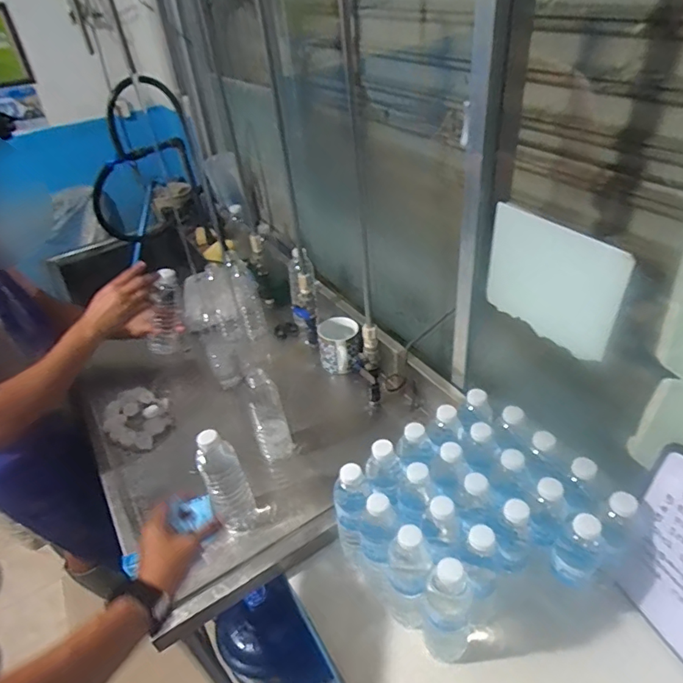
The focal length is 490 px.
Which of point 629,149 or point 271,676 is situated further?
point 271,676

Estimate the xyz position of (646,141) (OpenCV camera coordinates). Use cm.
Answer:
(45.0, -29.5, 72.4)

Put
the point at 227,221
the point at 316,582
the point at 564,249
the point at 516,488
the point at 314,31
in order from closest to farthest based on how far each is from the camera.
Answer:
the point at 564,249, the point at 516,488, the point at 316,582, the point at 314,31, the point at 227,221

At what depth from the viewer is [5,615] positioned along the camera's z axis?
1.516 meters

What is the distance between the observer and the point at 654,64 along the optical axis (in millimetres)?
670

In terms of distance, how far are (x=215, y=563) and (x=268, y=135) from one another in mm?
1185

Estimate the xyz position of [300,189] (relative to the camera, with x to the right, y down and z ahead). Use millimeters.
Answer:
(-114, -423, 1358)

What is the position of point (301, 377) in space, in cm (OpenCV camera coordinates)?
(-9.6, 8.7, 117.5)

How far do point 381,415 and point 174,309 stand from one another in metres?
0.538

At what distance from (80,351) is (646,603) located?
3.221ft

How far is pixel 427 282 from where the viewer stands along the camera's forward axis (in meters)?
1.040

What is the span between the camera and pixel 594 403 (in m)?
0.787

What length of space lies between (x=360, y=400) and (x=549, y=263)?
0.543 meters

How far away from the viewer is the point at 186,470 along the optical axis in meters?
0.930

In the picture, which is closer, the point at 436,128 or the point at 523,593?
the point at 523,593

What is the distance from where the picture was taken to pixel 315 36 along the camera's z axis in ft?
4.249

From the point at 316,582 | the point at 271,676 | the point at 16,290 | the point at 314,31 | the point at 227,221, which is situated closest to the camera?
the point at 316,582

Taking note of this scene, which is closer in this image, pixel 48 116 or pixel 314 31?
pixel 314 31

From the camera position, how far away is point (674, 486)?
595mm

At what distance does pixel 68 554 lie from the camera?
4.163 ft

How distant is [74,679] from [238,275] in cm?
85.1

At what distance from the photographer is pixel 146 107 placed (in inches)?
67.73

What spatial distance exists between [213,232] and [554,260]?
3.908 ft
